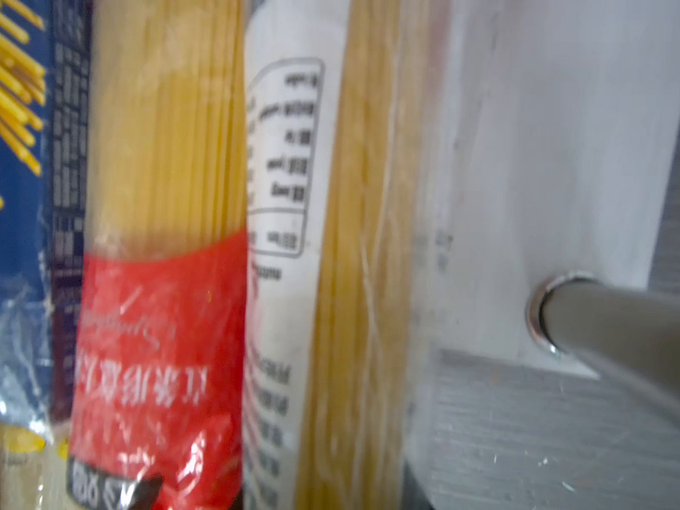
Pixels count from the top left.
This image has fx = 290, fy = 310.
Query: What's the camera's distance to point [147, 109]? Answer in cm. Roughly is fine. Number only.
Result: 9
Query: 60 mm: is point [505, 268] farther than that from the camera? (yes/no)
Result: Yes.
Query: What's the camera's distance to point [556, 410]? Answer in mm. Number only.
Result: 170
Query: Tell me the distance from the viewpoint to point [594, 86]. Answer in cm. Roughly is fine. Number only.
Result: 10
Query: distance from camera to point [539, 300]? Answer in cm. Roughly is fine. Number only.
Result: 11
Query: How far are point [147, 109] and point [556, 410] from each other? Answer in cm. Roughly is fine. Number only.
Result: 24
